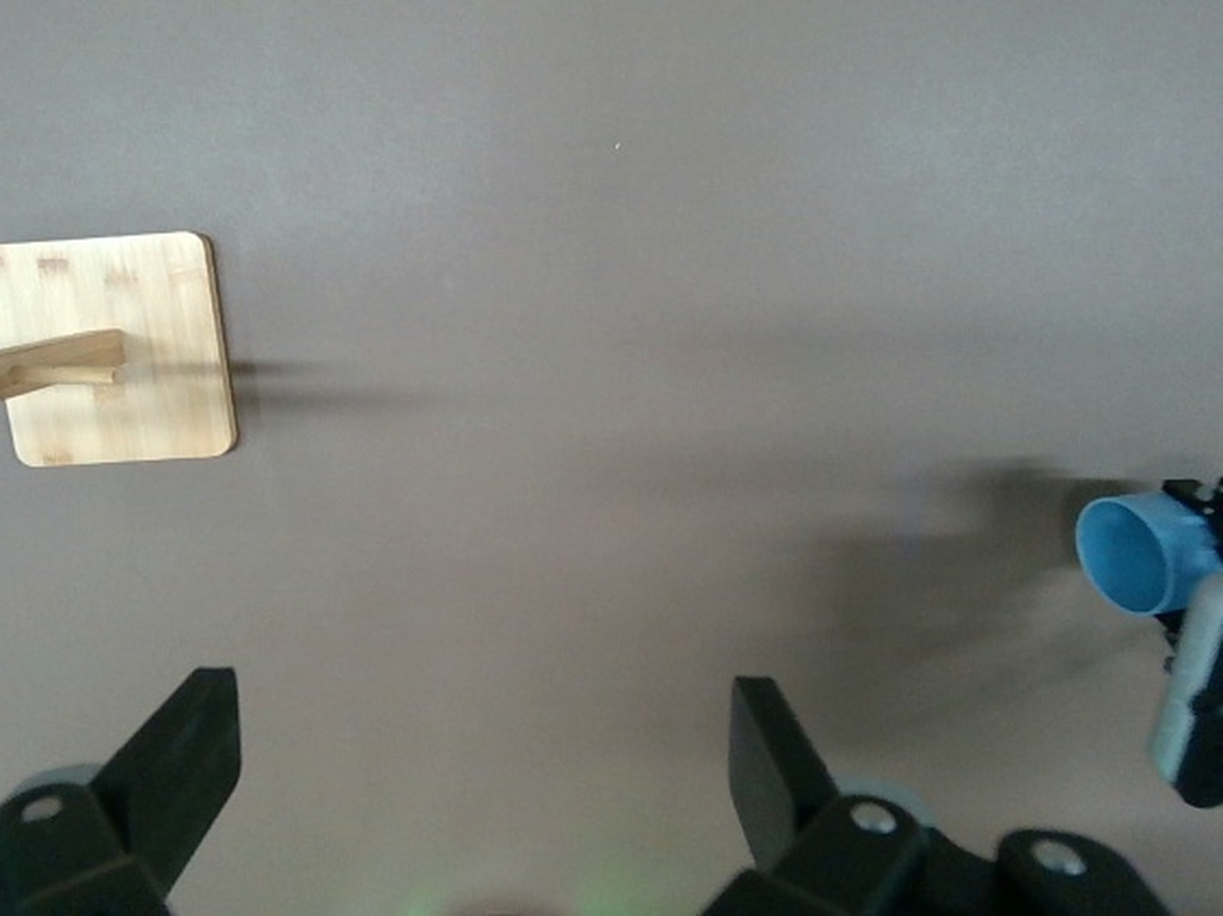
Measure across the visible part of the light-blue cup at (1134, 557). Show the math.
Real size ≈ 7.7 cm
Opposite edges: (1100, 592), (1185, 506)
Size in pixels = √((1185 - 1100)² + (592 - 506)²) = 121 px
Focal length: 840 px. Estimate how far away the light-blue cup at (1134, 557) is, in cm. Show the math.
Distance from the camera = focal length × real size / size in pixels = 840 × 7.7 / 121 = 53.5 cm
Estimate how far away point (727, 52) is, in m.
0.56
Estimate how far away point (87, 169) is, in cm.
57.6
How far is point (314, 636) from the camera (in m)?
0.64
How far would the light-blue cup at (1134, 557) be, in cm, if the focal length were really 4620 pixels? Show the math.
Distance from the camera = focal length × real size / size in pixels = 4620 × 7.7 / 121 = 294.0 cm
